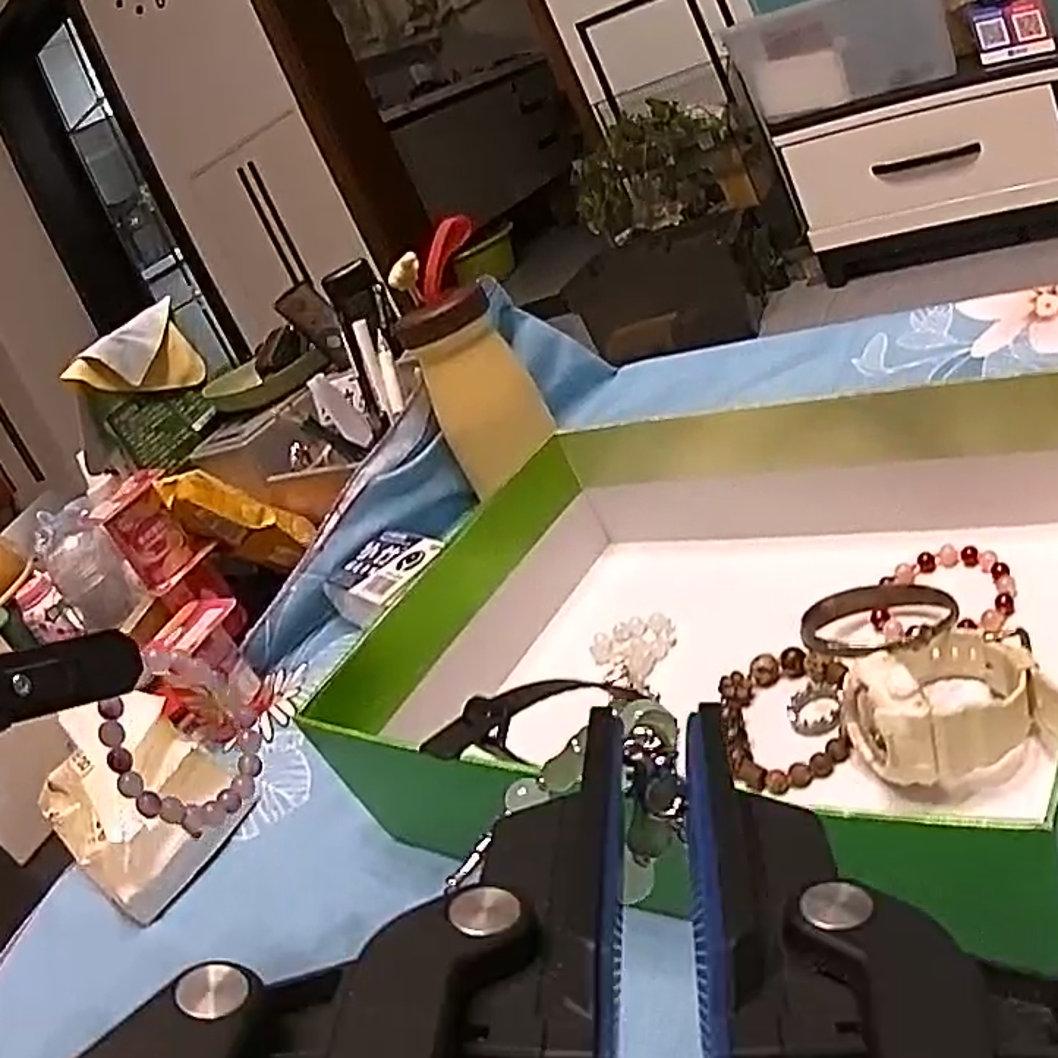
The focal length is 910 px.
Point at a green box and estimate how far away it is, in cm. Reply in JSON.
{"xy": [865, 479], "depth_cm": 38.5}
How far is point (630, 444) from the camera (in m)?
0.435
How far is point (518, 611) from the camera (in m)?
0.427
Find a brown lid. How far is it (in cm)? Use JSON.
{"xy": [450, 314], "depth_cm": 53.0}
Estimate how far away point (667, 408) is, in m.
0.612
